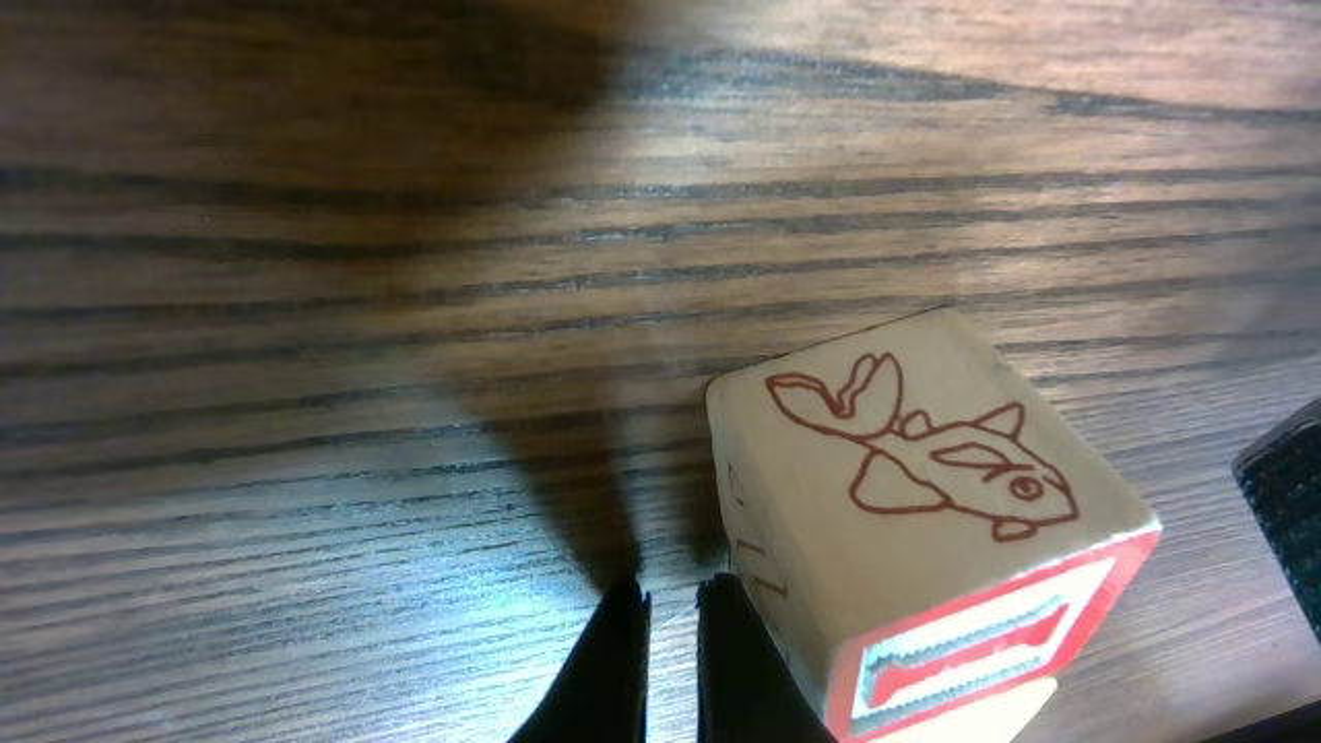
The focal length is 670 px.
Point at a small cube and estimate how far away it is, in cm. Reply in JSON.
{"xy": [942, 535], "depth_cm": 5.6}
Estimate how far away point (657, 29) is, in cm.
4.7
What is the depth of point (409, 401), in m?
0.062
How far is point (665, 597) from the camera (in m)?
0.100
